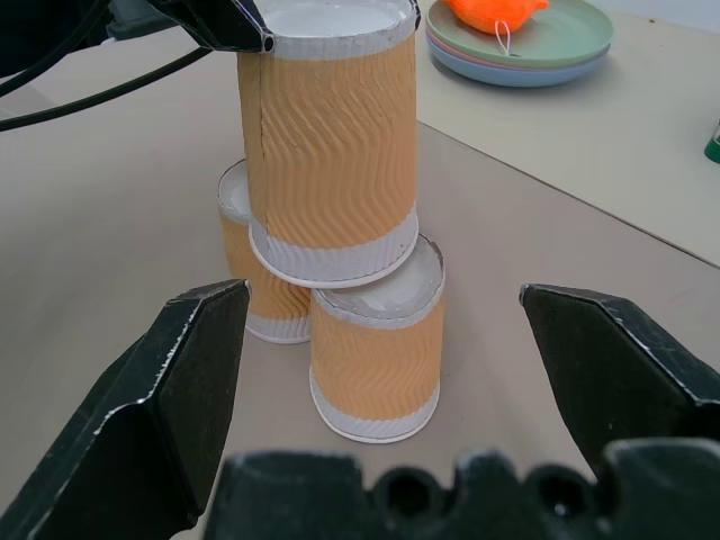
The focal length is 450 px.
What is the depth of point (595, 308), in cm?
7.5
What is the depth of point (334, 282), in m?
0.158
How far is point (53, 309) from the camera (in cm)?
26.5
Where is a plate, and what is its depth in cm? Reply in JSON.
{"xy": [568, 33], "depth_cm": 47.8}
